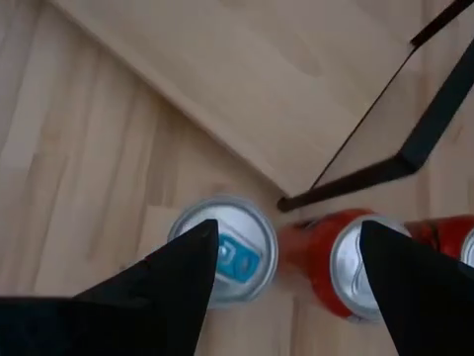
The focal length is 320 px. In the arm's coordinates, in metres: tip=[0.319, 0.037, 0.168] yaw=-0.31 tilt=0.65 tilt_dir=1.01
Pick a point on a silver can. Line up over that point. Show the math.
Silver can: pixel (247, 250)
Where the gripper would land: (270, 246)
Gap right in the picture: about -0.010 m
Gap up in the picture: about -0.002 m
Picture right, in the arm's axes = (cos(yaw), sin(yaw)) = (cos(-0.31), sin(-0.31)) = (0.952, -0.305)
Picture up, in the arm's axes = (-sin(yaw), cos(yaw)) = (0.305, 0.952)
Move = gap right * picture right + gap up * picture up = -0.010 * (0.952, -0.305) + (-0.002) * (0.305, 0.952) = (-0.010, 0.001) m
Goal = tip + move = (0.319, 0.037) + (-0.010, 0.001) = (0.309, 0.038) m
Distance to move = sqrt((-0.010)^2 + 0.001^2) = 0.010 m
Already lined up (within 0.02 m)? 0.010 < 0.02, so yes
